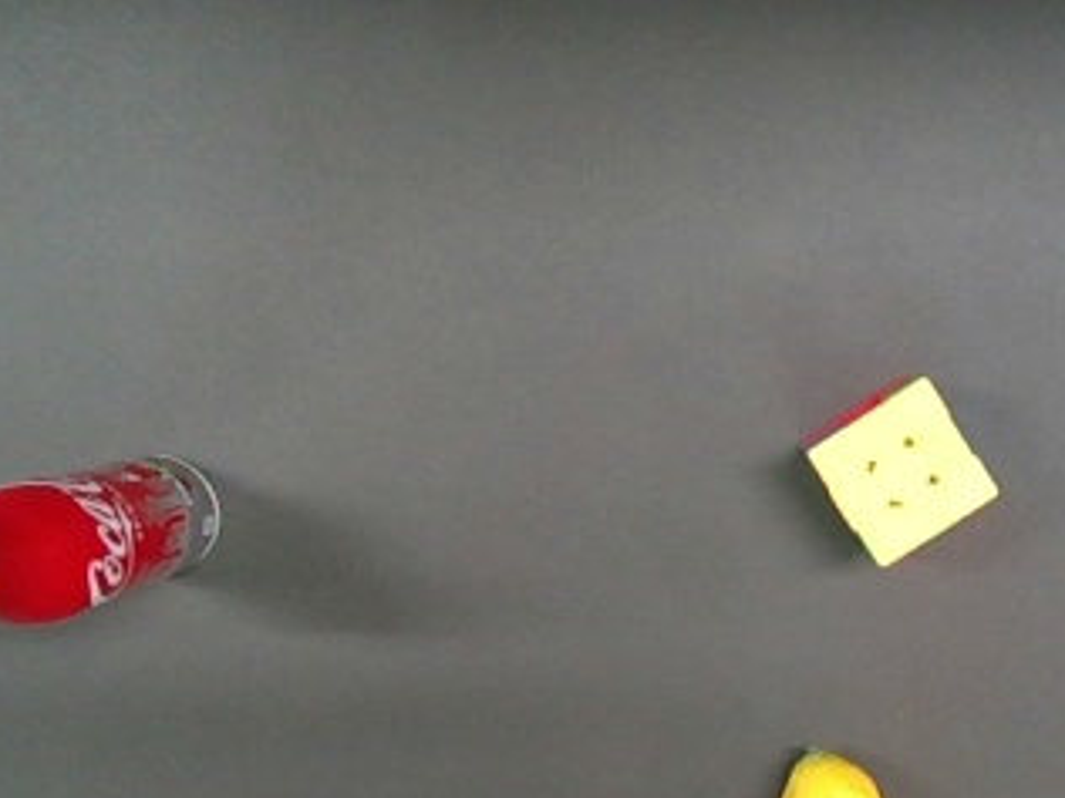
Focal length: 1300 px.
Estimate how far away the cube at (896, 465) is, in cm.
53.3
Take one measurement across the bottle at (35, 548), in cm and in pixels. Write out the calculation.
Physical size ≈ 5.0 cm
Endpoints: (23, 482), (49, 621)
Size in the image = sqrt((49 - 23)^2 + (621 - 482)^2) = 141 px
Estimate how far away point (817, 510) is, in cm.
56.4
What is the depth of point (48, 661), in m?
0.568
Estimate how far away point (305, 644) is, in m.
0.569
